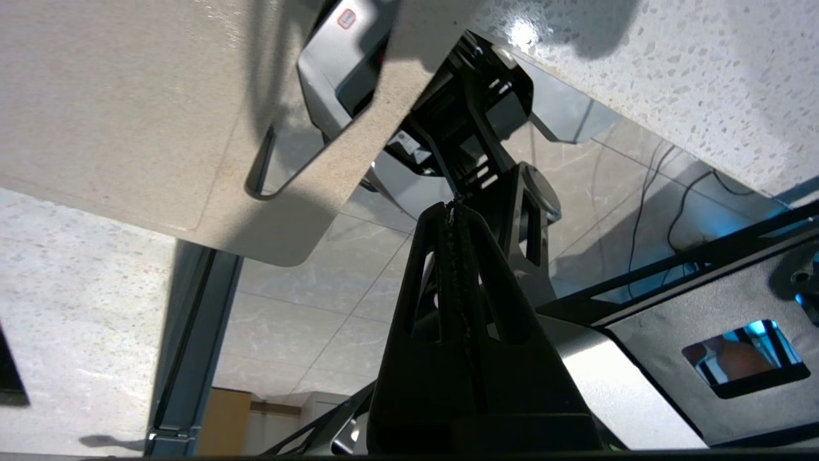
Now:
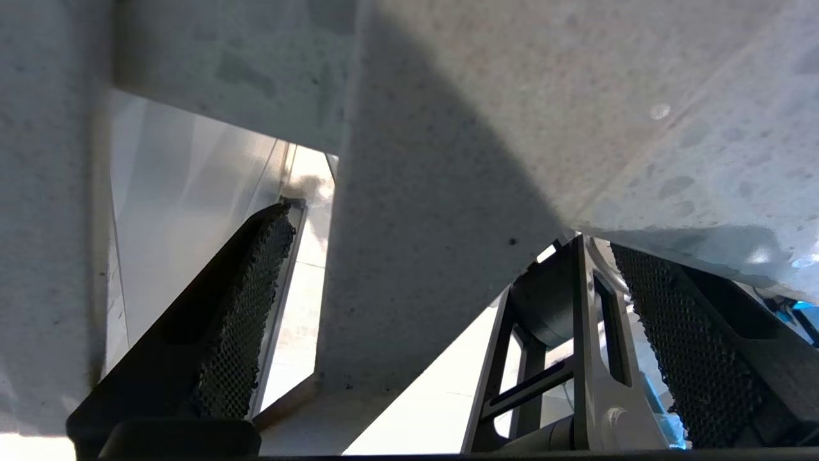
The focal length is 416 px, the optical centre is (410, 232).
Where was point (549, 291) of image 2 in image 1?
[488, 208]
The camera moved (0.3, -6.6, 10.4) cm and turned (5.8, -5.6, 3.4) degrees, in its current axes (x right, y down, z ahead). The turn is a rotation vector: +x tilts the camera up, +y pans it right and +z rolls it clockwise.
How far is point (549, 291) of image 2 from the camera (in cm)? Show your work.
Match in image 1: (488, 208)
Lens distortion: small
Without the rotation = (488, 208) rotated by (-5.8, 5.6, -3.4) degrees = (531, 244)
Shift in y = 244 - 291 = -47 px
Pixels from centre = 244 - 232 = 12 px
Depth = (focal length · move down - pixels from centre · move ahead) / shift = (416 · (-6.6) - 12 · 10.4) / (-47) = (-2745.6 - 124.8) / (-47) = -2870.4 / (-47) = 61.1 cm
